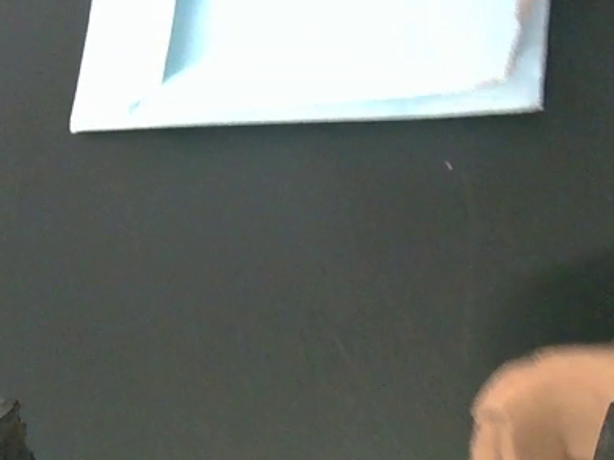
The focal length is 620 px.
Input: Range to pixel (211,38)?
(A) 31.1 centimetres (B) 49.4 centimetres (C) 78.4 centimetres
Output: A
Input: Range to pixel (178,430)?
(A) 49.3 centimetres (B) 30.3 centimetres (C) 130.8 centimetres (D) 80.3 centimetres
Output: B
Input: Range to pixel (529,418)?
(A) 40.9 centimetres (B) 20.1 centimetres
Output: B
